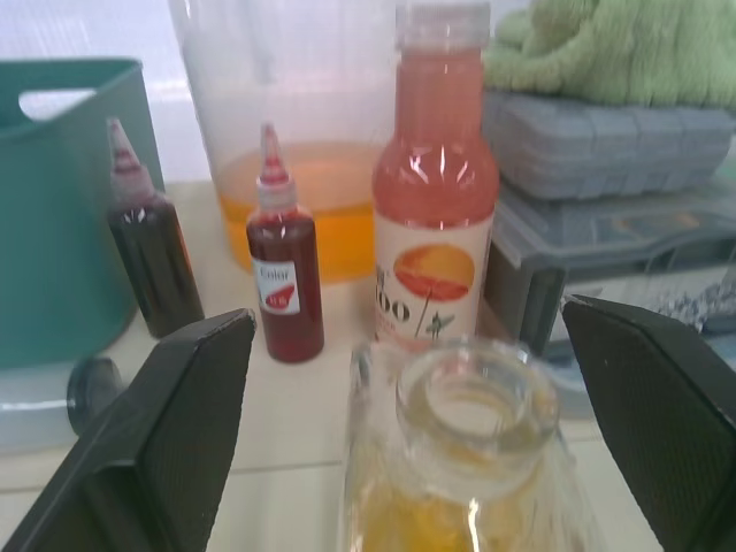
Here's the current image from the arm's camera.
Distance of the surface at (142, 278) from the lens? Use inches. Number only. 11.0
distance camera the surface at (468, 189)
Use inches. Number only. 8.4
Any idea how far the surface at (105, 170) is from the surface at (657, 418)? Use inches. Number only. 11.7
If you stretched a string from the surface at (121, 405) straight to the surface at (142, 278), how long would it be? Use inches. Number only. 9.6
